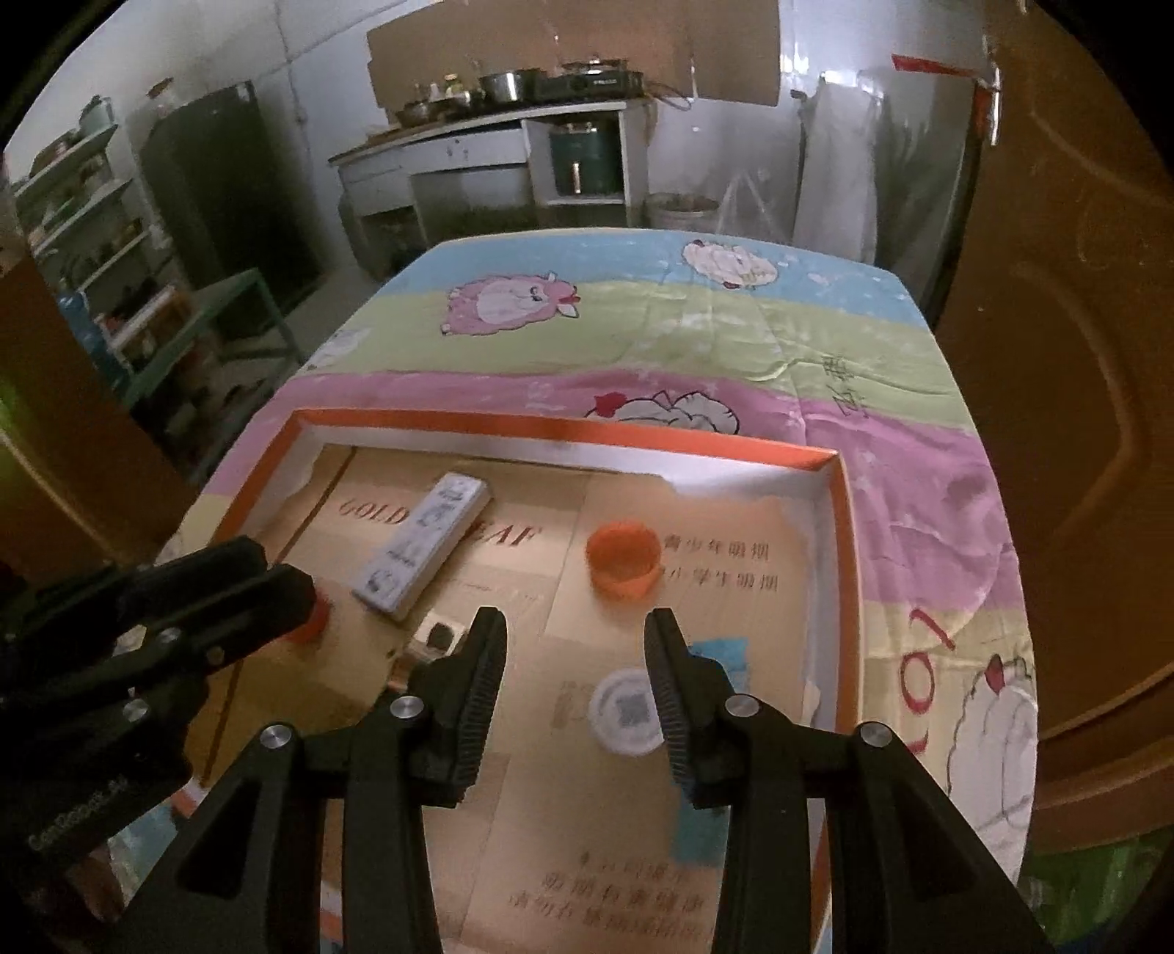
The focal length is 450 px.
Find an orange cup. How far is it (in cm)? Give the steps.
Pixel: (622, 558)
Endpoints: (624, 521), (624, 604)
Size in pixels = 604 - 521 = 83 px
Actual size ≈ 3.4 cm
Depth = focal length * actual size / size in pixels = 450 * 3.4 / 83 = 18.4 cm
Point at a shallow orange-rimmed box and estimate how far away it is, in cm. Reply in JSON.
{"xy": [844, 514], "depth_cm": 15.6}
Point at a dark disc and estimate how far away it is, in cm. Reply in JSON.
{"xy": [440, 632], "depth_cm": 15.4}
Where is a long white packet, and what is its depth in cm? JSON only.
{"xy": [425, 543], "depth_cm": 18.6}
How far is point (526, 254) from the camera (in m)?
0.406
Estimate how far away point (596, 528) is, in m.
0.196
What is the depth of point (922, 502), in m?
0.189
